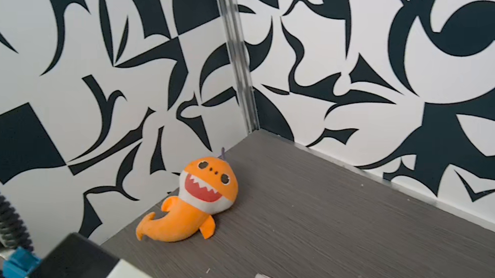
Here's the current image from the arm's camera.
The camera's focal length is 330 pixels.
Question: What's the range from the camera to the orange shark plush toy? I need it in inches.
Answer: 26.5 inches

